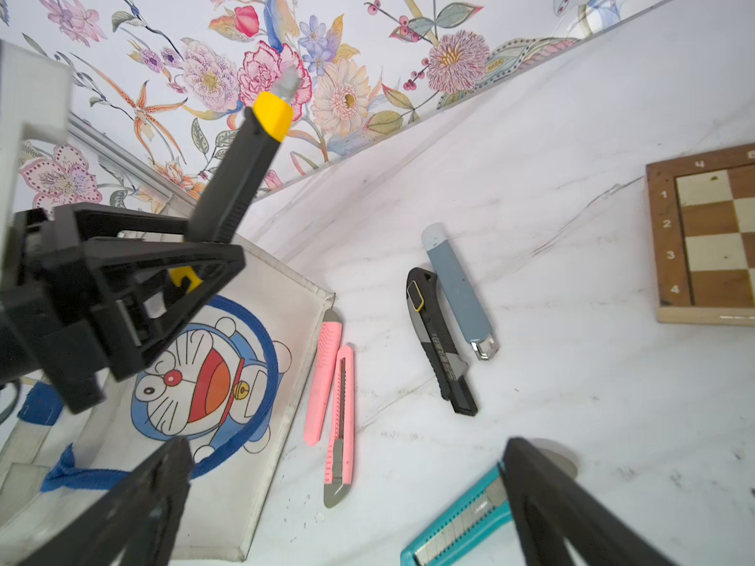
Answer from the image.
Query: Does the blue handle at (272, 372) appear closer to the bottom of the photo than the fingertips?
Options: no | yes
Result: no
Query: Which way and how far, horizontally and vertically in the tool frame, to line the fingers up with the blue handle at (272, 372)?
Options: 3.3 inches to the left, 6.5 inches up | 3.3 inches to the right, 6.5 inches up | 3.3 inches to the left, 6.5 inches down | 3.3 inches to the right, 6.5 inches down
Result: 3.3 inches to the left, 6.5 inches down
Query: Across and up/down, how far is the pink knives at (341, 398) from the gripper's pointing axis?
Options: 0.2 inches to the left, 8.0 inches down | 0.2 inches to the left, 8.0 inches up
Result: 0.2 inches to the left, 8.0 inches down
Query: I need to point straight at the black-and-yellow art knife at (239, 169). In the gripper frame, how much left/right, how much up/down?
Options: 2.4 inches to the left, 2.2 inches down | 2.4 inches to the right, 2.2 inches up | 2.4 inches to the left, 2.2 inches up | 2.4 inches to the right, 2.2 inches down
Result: 2.4 inches to the left, 2.2 inches up
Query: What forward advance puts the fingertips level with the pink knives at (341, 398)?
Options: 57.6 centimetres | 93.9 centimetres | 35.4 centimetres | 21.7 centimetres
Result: 21.7 centimetres
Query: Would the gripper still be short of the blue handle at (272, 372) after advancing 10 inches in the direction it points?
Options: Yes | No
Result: No
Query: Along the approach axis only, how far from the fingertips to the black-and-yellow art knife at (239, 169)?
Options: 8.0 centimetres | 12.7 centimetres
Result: 12.7 centimetres
